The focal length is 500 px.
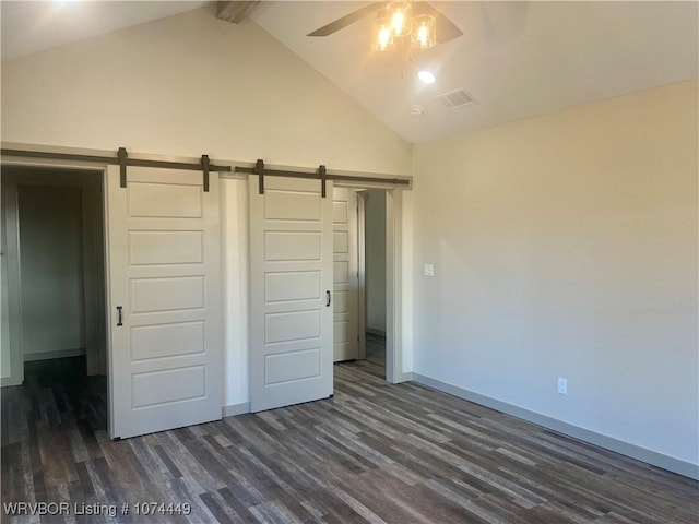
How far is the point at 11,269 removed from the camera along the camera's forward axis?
5.45 metres

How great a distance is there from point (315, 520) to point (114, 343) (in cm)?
216

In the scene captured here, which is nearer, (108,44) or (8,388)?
(108,44)

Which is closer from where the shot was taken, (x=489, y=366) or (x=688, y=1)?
(x=688, y=1)

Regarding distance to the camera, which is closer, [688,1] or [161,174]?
[688,1]

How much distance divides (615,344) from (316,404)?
2.66m

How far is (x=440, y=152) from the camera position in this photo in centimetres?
509

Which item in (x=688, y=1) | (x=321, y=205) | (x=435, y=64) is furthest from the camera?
(x=321, y=205)

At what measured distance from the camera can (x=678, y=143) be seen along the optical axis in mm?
3277

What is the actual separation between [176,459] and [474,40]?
148 inches

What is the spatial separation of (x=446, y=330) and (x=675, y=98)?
2810 mm

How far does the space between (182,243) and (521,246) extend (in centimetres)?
289

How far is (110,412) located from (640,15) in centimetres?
460

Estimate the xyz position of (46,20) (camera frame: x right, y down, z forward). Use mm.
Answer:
(-1925, -1536, 3150)

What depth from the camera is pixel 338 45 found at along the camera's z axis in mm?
4305

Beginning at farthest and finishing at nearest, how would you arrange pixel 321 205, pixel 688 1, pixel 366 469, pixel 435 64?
pixel 321 205 → pixel 435 64 → pixel 366 469 → pixel 688 1

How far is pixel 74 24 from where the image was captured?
340 centimetres

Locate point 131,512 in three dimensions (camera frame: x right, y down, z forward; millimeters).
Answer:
(-1262, 1452, 2873)

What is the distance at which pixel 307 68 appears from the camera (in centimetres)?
475

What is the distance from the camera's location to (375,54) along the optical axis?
4.19 meters

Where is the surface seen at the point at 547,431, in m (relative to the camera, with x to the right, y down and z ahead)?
(1.64, 1.40, 4.09)

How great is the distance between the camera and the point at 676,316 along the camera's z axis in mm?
3330

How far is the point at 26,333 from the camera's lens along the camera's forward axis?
6668 mm
